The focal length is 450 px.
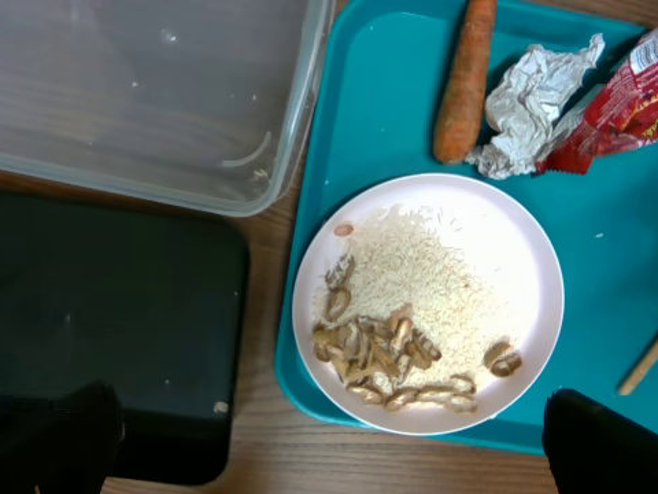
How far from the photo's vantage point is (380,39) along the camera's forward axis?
0.291 meters

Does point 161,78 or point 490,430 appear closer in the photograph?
point 161,78

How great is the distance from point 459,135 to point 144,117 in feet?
0.675

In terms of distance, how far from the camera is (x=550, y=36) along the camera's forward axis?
11.35 inches

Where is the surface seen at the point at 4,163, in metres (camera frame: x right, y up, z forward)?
(-0.160, 0.041, 0.219)

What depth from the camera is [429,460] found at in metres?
0.349

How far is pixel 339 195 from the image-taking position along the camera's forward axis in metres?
0.308

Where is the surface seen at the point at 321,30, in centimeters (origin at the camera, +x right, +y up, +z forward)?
(-0.3, 9.6, 19.8)

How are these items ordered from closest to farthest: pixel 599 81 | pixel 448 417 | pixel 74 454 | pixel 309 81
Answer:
pixel 74 454 < pixel 309 81 < pixel 599 81 < pixel 448 417

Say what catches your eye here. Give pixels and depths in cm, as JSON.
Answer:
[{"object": "glossy red wrapper", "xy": [642, 95], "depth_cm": 27.2}]

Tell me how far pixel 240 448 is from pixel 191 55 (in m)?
0.287

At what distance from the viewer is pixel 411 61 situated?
29.4 centimetres

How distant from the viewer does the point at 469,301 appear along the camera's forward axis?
31.5 centimetres

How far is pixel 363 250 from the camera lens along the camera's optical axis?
1.013 feet

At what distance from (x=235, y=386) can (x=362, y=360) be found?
99mm

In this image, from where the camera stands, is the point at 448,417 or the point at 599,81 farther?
the point at 448,417

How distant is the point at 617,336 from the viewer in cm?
32.9

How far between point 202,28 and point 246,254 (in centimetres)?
15.1
